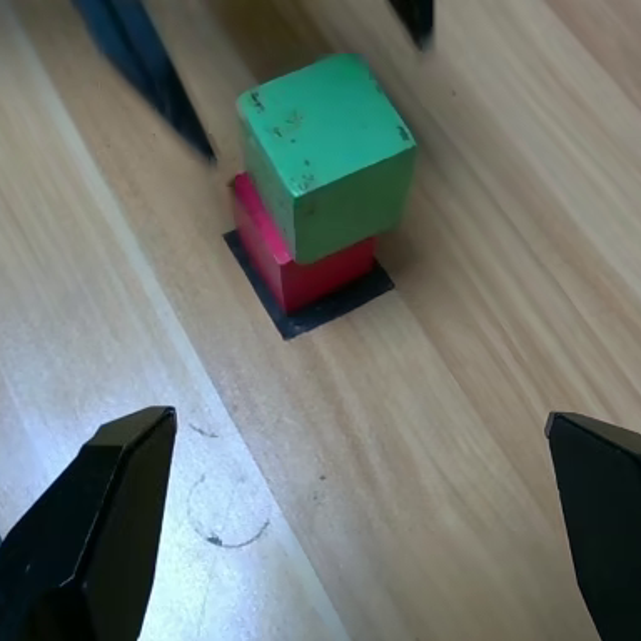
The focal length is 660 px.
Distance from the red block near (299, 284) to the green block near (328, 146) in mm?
57 mm
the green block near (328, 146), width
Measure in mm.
49 mm
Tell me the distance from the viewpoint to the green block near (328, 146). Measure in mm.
190 mm
